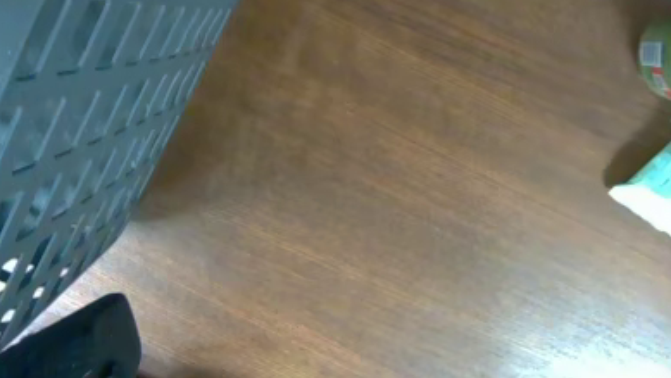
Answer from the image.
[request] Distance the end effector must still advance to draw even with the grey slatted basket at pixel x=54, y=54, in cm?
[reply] 9.2 cm.
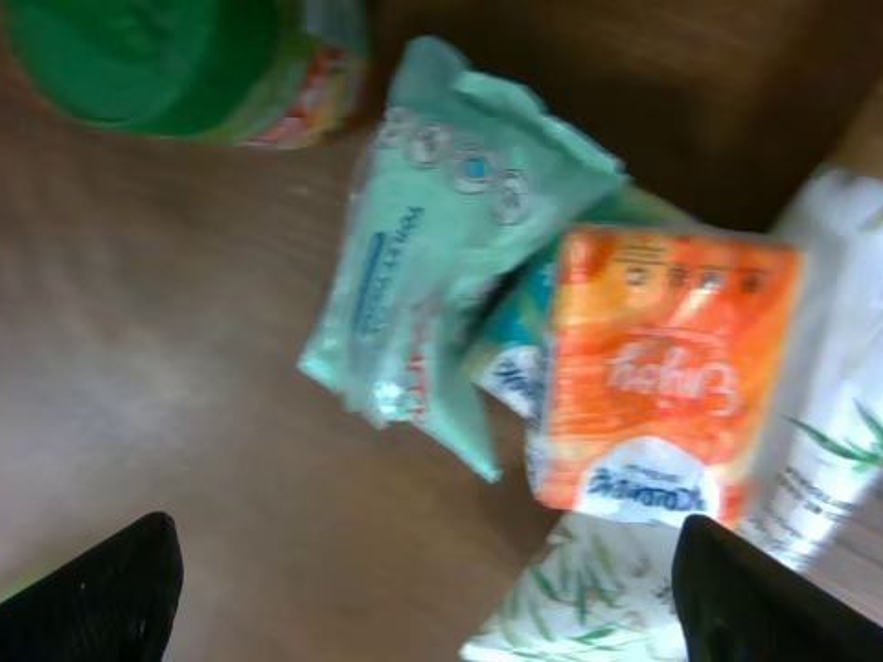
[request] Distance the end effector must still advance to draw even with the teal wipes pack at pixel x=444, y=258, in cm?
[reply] 8.3 cm.
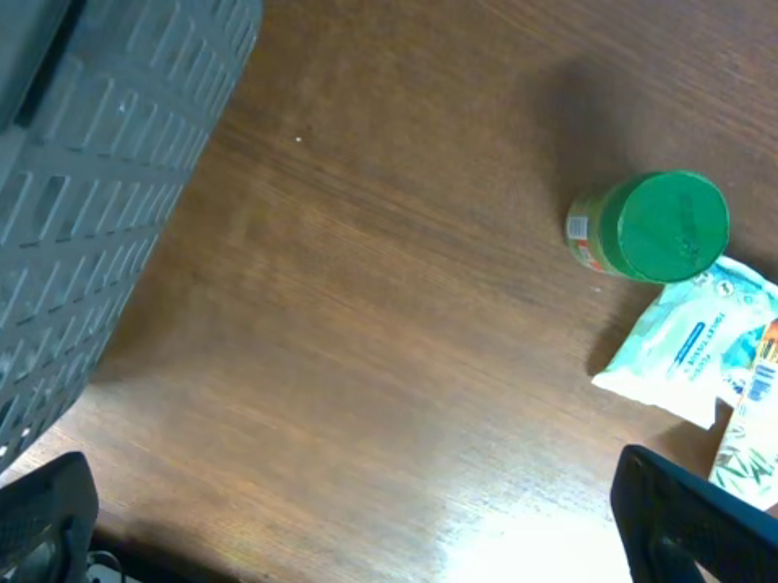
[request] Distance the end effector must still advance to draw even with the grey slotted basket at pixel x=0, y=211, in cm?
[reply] 7.6 cm.
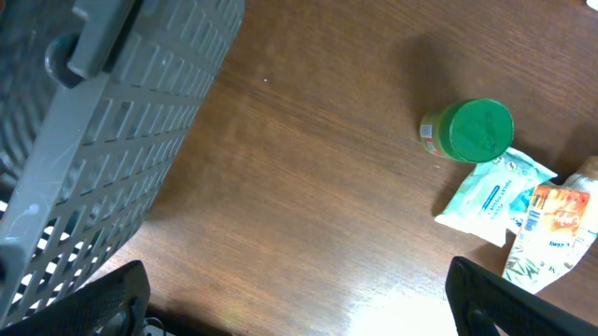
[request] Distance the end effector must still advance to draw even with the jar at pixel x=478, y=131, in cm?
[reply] 21.8 cm.
